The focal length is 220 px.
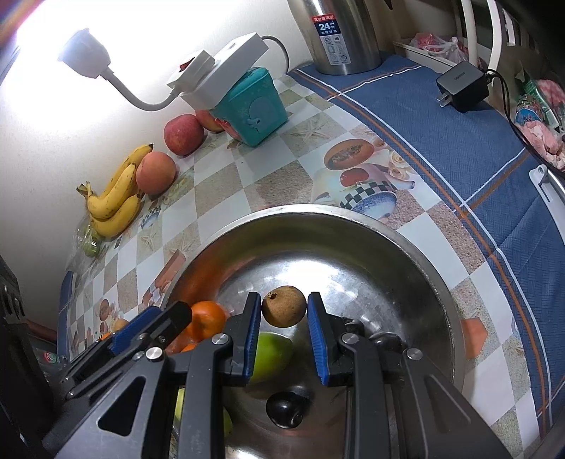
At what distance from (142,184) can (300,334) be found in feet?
1.030

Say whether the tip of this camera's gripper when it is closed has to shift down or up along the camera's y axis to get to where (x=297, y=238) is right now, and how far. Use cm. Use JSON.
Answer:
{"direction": "up", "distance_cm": 4.0}

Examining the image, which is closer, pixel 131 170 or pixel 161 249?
pixel 161 249

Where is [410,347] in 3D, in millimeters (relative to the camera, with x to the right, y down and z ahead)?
(83, 67, 110)

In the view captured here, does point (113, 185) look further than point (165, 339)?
Yes

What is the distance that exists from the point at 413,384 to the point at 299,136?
0.829 ft

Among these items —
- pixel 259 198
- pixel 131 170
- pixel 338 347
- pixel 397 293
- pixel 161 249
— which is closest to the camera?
pixel 338 347

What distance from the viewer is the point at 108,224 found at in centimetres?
32.0

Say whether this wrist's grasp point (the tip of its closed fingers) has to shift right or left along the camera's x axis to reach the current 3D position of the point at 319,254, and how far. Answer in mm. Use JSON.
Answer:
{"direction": "right", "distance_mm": 27}

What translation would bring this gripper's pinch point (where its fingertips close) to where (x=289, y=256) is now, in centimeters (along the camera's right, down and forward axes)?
(0.5, -2.6, 4.1)

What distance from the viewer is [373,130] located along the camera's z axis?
195 mm

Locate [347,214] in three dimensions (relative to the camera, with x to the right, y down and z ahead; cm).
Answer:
(4.3, -1.8, 13.5)

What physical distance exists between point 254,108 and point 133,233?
0.276 m

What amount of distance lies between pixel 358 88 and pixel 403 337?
1.021ft

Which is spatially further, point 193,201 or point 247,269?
point 193,201

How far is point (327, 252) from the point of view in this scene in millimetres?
156

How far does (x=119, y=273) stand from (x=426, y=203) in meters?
0.418

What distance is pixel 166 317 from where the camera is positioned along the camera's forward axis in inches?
4.78

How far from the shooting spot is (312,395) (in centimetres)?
12.4

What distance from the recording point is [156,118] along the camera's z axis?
32.2 centimetres

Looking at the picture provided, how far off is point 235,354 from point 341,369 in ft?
0.126

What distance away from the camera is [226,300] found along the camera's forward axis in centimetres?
18.3

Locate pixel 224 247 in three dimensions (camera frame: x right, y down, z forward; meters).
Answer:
(-0.048, 0.004, 0.176)

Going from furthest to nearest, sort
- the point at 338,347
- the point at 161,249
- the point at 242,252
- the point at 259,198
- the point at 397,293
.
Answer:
the point at 161,249 → the point at 259,198 → the point at 242,252 → the point at 397,293 → the point at 338,347

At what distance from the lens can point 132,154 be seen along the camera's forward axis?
30.4 cm

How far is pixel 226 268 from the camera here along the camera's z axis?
0.600 ft

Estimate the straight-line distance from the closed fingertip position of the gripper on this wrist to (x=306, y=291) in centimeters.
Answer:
3.4
